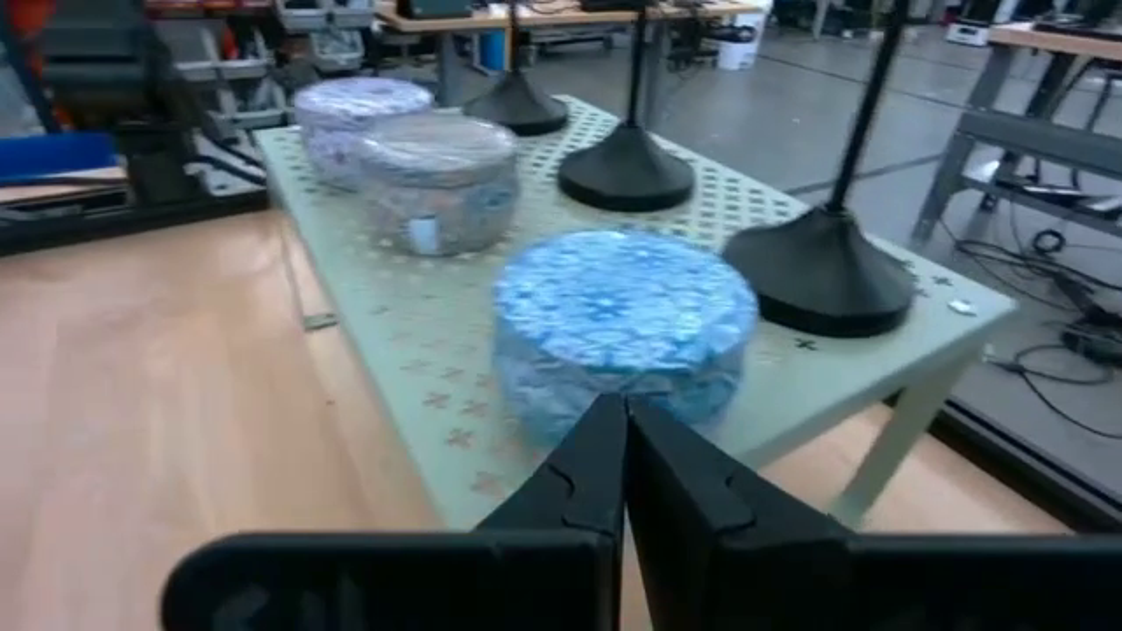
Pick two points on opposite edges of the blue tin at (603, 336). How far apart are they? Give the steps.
Actual span ≈ 5.6 cm
Edges: (496, 342), (756, 328)
Apparent span = √((756 − 496)² + (342 − 328)²) = 260 px
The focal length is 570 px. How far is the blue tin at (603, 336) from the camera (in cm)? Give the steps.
Depth = focal length × actual span ÷ apparent span = 570 × 5.6 ÷ 260 = 12.3 cm
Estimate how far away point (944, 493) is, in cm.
30.3
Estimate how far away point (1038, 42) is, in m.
1.919
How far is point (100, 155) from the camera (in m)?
1.718
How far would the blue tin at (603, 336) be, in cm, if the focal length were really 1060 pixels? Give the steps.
Depth = focal length × actual span ÷ apparent span = 1060 × 5.6 ÷ 260 = 22.8 cm
